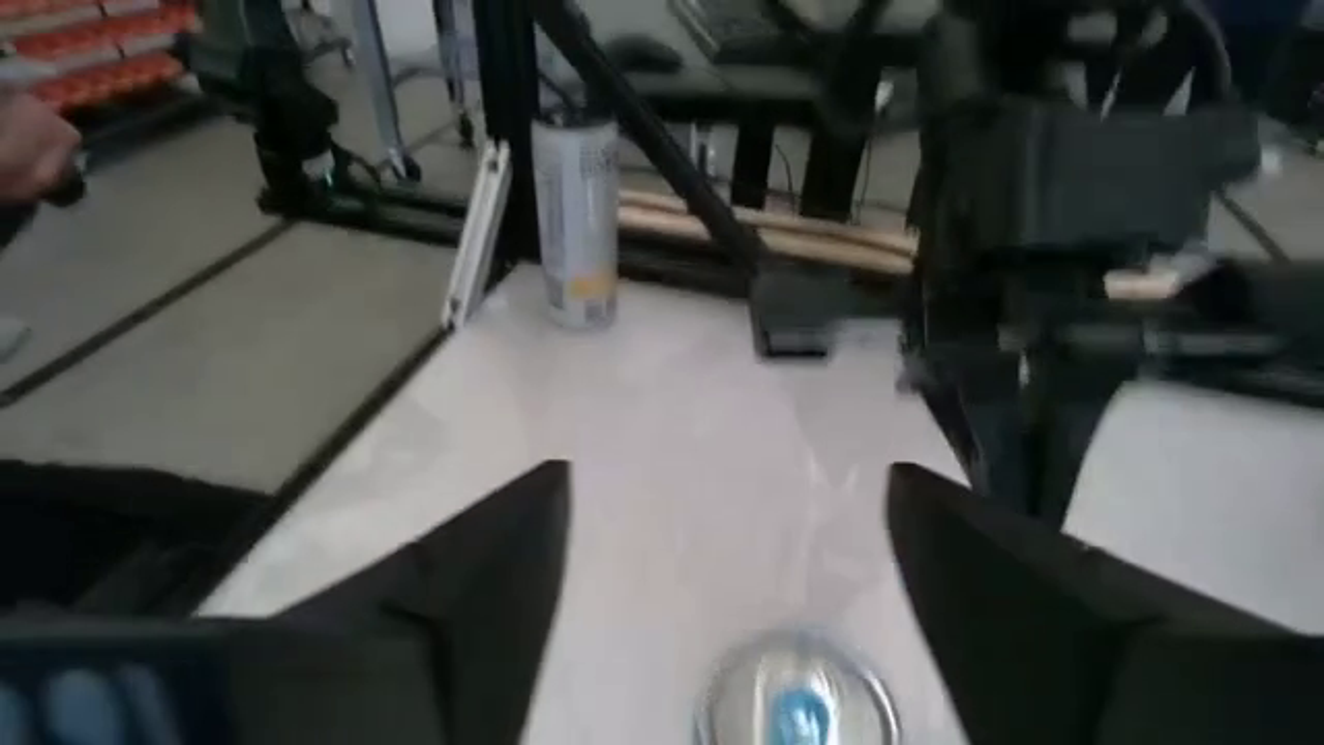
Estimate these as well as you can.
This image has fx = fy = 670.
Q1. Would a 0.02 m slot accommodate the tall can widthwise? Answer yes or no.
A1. No.

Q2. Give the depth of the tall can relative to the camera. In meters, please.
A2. About 0.457 m.

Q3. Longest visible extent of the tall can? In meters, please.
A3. About 0.155 m.

